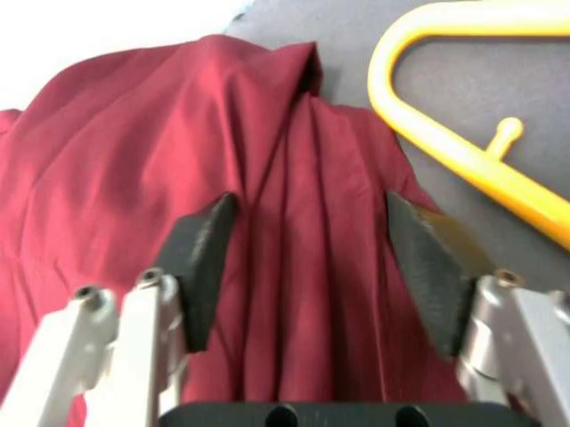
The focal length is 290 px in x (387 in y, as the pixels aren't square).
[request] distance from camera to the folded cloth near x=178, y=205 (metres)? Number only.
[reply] 0.15
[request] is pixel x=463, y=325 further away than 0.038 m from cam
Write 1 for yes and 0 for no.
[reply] 1
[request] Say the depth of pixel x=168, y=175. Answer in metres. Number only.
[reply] 0.16
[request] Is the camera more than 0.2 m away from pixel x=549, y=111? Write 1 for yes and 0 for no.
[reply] 0
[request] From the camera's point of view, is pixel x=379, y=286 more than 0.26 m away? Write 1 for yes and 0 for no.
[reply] 0
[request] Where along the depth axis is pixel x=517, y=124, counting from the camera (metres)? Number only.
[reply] 0.12
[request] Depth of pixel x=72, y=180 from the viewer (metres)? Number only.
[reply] 0.17
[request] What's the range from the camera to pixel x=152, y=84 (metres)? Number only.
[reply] 0.20
